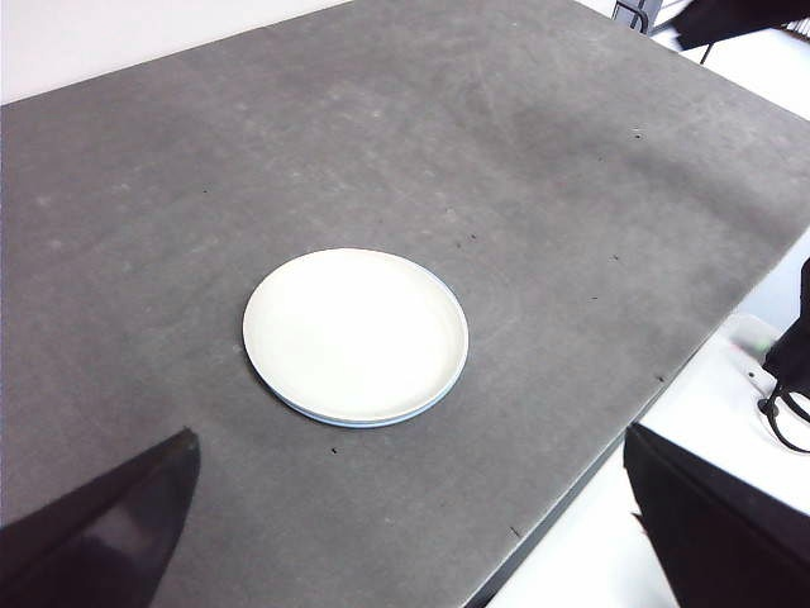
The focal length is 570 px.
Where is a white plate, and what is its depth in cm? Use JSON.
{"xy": [356, 335], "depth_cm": 55.2}
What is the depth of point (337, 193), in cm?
68.2
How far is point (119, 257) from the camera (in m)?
0.585
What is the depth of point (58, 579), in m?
0.081
